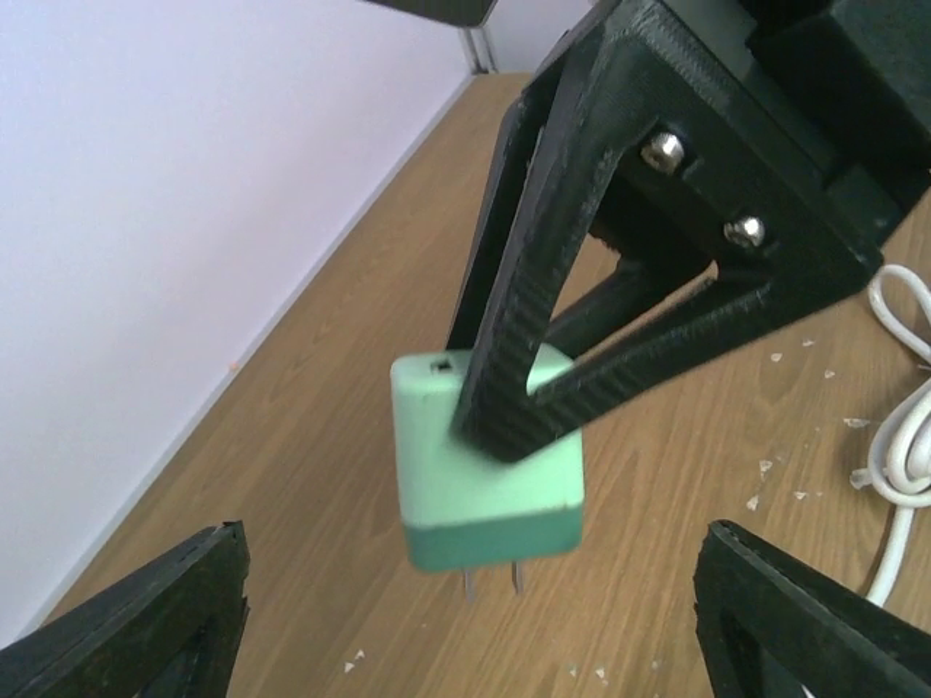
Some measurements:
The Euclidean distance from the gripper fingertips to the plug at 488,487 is 3 centimetres.
